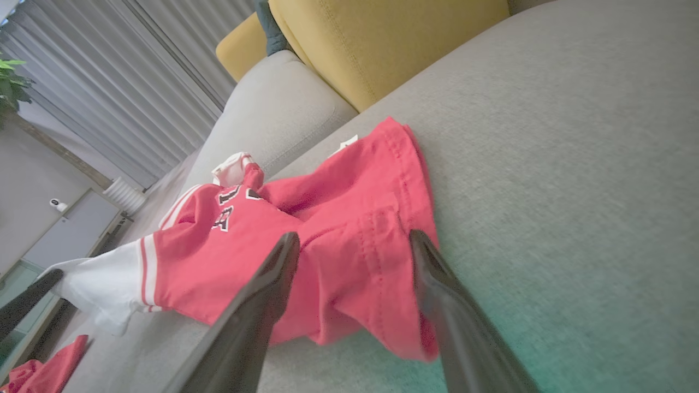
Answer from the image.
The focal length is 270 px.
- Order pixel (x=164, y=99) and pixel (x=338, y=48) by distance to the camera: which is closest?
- The nearer one is pixel (x=338, y=48).
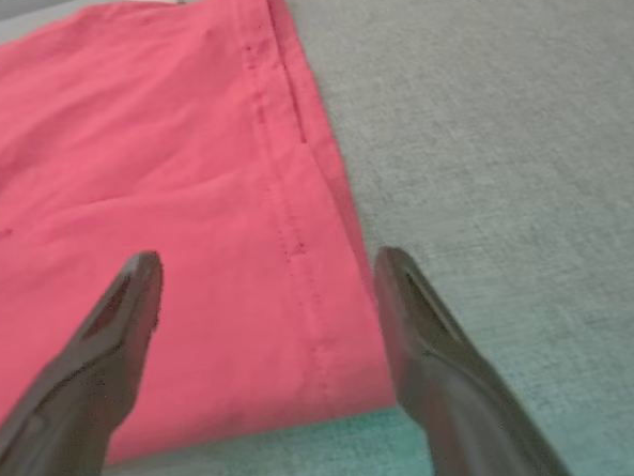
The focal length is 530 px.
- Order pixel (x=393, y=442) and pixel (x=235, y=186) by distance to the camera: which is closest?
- The nearer one is pixel (x=393, y=442).
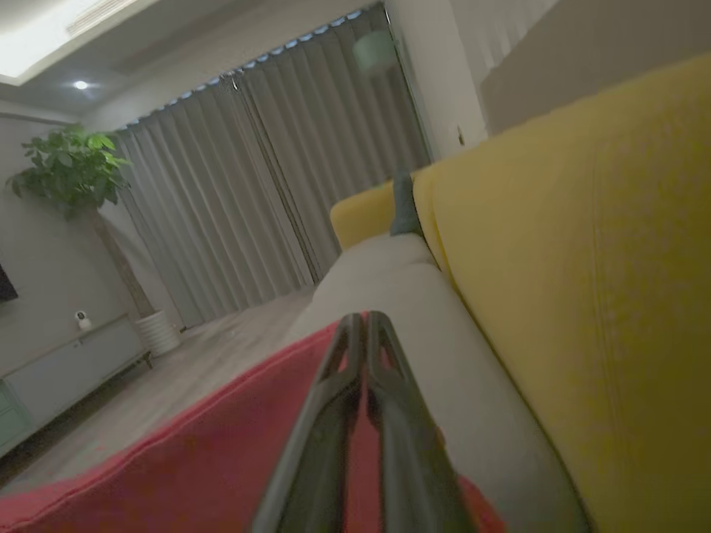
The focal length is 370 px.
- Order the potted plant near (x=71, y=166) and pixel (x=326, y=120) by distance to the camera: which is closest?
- The nearer one is the potted plant near (x=71, y=166).
